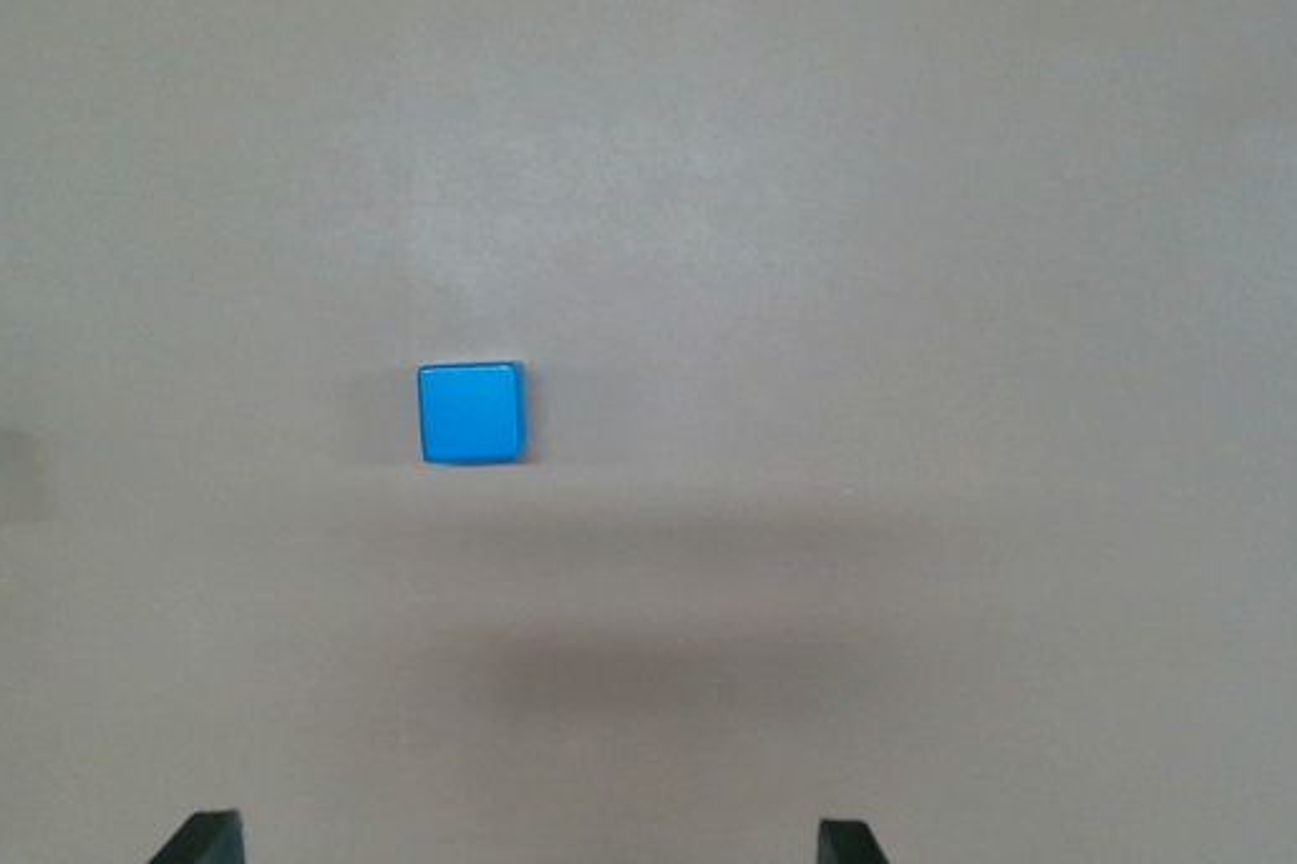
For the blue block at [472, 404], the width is 5.5 centimetres.
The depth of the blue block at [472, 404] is 50.3 centimetres.
